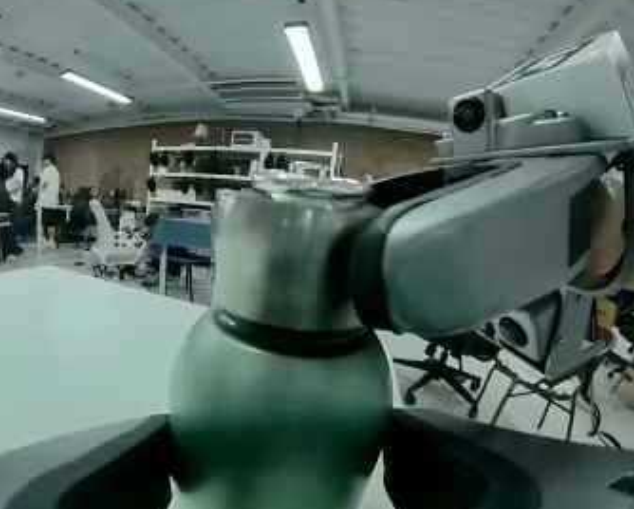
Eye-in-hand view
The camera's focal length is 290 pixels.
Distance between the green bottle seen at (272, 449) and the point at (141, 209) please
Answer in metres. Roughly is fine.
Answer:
My estimate is 5.2m.
